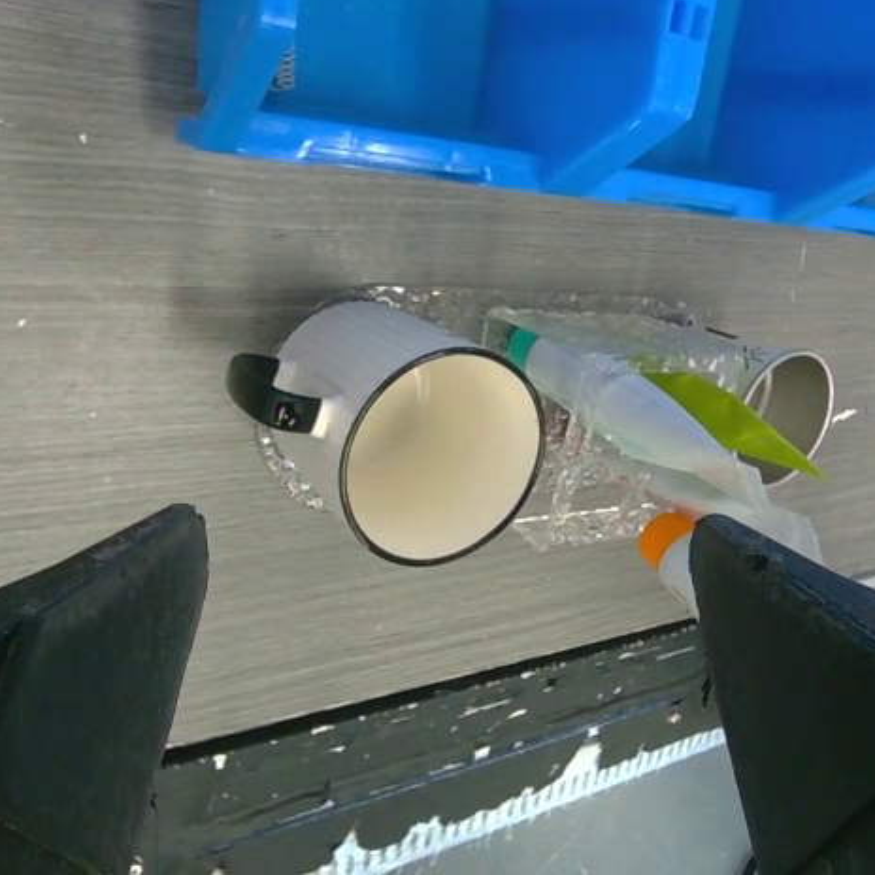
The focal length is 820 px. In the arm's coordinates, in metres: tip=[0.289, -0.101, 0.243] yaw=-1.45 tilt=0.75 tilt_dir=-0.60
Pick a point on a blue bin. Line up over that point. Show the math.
Blue bin: pixel (508, 78)
Spot straight below the gripper: (164, 314)
Error right in the image ≈ 0.150 m
Error up in the image ≈ 0.093 m
Image right, in the arm's axes = (cos(yaw), sin(yaw)) = (cos(-1.45), sin(-1.45)) = (0.121, -0.993)
Image up, in the arm's axes = (-sin(yaw), cos(yaw)) = (0.993, 0.121)
Move = error right · image right + error up · image up = 0.150 · (0.121, -0.993) + 0.093 · (0.993, 0.121) = (0.110, -0.138) m
Goal = tip + move = (0.289, -0.101) + (0.110, -0.138) = (0.399, -0.239) m
Length of the move = √(0.110² + (-0.138)²) = 0.176 m
Lined up already (within 0.02 m)? 0.176 ≥ 0.02, so no
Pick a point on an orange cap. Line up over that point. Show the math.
Orange cap: pixel (668, 527)
Spot straight below the gripper: (164, 314)
Error right in the image ≈ 0.186 m
Error up in the image ≈ -0.099 m
Image right, in the arm's axes = (cos(yaw), sin(yaw)) = (cos(-1.45), sin(-1.45)) = (0.121, -0.993)
Image up, in the arm's axes = (-sin(yaw), cos(yaw)) = (0.993, 0.121)
Move = error right · image right + error up · image up = 0.186 · (0.121, -0.993) + (-0.099) · (0.993, 0.121) = (-0.076, -0.197) m
Goal = tip + move = (0.289, -0.101) + (-0.076, -0.197) = (0.213, -0.298) m
Length of the move = √((-0.076)² + (-0.197)²) = 0.211 m
Lined up already (within 0.02 m)? 0.211 ≥ 0.02, so no
